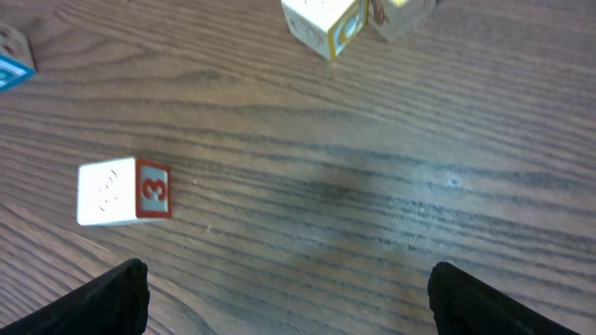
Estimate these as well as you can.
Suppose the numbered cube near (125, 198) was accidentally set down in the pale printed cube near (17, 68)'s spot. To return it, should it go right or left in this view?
right
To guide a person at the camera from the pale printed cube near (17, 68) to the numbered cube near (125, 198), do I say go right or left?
right
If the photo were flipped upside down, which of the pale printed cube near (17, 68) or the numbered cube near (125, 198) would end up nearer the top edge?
the numbered cube
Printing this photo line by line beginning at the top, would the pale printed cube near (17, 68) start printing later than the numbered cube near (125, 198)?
no
